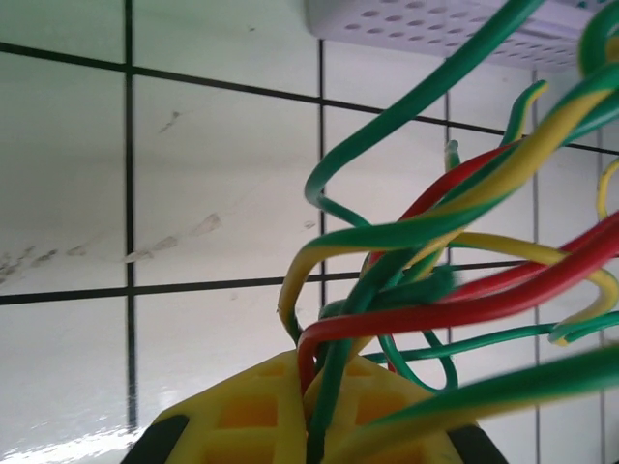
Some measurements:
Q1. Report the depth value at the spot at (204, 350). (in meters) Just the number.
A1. 0.186

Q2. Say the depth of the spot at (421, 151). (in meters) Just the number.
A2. 0.251

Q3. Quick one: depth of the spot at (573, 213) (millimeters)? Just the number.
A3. 334

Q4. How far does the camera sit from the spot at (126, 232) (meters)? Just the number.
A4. 0.171

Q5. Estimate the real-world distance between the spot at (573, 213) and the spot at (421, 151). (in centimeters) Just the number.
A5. 18.3

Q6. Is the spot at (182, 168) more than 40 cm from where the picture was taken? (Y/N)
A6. N.

